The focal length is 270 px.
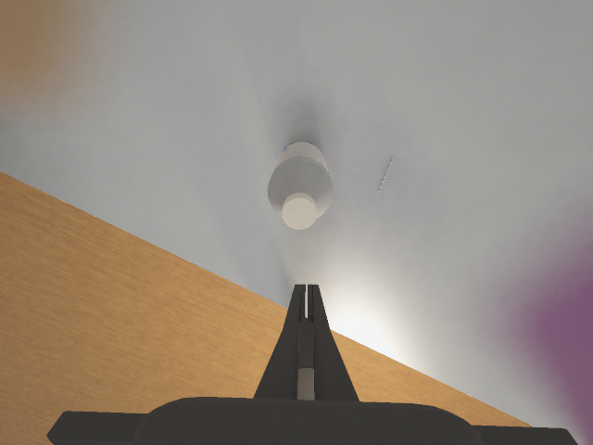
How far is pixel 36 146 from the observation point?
0.39 m

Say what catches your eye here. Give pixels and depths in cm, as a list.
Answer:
- bottle [301,184]: 24.8 cm

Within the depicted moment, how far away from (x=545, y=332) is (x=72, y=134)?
2.907ft

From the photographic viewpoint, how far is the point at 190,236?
17.79 inches

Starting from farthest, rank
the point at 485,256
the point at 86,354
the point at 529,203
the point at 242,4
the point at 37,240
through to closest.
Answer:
1. the point at 86,354
2. the point at 37,240
3. the point at 485,256
4. the point at 529,203
5. the point at 242,4

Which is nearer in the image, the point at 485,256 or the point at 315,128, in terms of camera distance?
the point at 315,128

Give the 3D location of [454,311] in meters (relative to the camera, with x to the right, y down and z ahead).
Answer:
(0.298, 0.167, 0.506)

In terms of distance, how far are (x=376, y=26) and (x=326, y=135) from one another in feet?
0.45

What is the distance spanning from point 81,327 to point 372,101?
236.2cm

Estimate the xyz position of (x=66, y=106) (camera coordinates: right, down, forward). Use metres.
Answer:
(-0.316, -0.160, 0.368)

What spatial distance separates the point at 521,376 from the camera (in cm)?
58.0

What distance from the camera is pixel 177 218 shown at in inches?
17.22

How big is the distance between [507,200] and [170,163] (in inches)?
20.13

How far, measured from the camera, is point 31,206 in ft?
4.79

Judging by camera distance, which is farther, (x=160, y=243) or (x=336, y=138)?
(x=160, y=243)

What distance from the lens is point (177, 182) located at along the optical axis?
411 mm

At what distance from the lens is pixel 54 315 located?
71.34 inches

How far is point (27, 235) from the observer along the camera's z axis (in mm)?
1543
